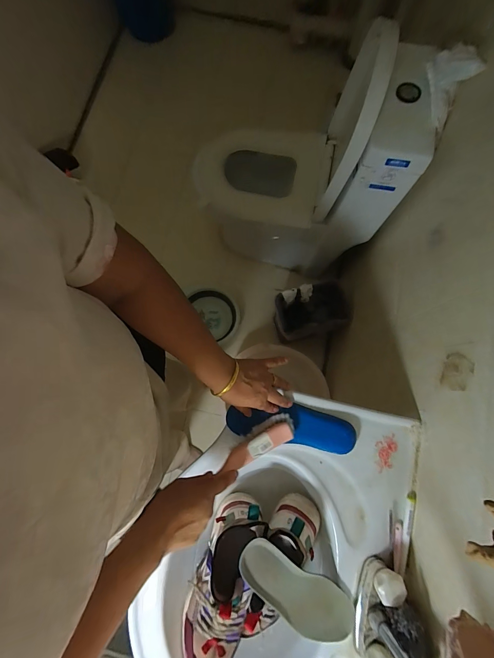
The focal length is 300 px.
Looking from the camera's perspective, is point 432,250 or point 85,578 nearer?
point 85,578

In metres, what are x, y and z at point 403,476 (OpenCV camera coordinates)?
(0.268, 0.253, 0.507)

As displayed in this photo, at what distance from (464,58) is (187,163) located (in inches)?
51.98

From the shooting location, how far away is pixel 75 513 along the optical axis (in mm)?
183

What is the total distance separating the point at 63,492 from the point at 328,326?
3.178 feet

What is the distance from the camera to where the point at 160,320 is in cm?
33.2

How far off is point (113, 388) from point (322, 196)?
824 millimetres

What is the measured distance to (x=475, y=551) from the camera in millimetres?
197

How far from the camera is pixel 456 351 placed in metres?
0.48

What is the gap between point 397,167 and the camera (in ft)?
2.18

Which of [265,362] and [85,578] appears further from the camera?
[265,362]

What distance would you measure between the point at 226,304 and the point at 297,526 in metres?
0.92

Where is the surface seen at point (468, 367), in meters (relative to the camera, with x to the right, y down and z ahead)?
(0.336, 0.058, 0.449)

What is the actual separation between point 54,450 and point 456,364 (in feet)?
1.77

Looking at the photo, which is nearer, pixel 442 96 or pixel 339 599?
pixel 339 599

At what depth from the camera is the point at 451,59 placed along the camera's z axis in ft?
1.89

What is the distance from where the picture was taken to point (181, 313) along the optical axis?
0.34 m

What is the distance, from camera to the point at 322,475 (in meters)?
0.51

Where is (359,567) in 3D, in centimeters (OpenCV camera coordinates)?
(18.4, 38.9, 48.2)

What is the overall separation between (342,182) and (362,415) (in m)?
0.58

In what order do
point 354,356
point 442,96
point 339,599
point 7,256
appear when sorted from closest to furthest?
point 7,256, point 339,599, point 442,96, point 354,356

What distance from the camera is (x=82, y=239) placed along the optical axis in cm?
22.3

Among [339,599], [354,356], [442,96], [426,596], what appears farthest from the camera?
[354,356]
